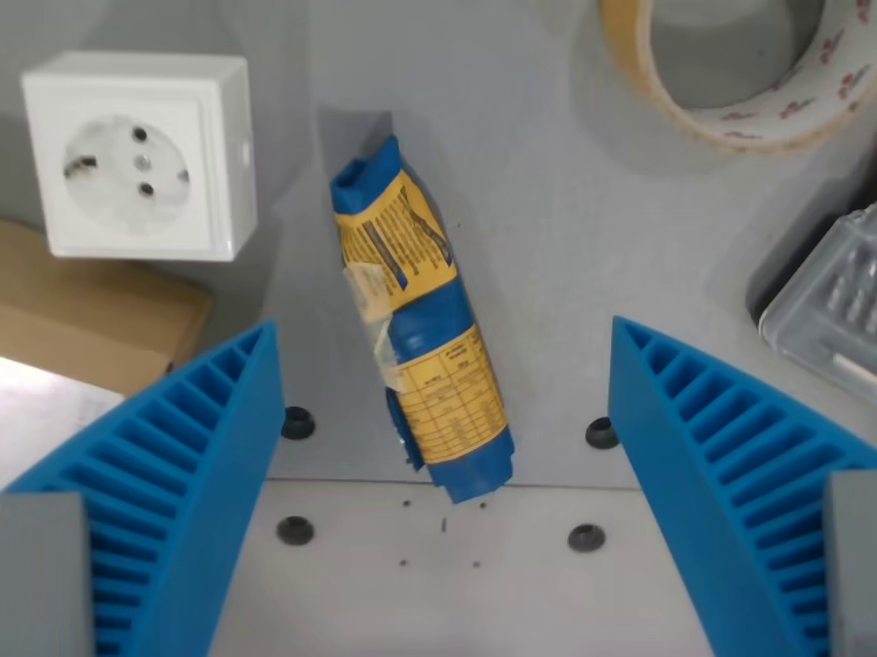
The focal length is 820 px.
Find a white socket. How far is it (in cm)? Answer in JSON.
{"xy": [141, 137], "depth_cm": 28.0}
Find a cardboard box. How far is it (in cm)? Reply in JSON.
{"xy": [107, 325], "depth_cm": 29.0}
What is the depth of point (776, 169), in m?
0.324
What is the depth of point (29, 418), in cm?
28.9
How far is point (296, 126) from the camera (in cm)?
31.0
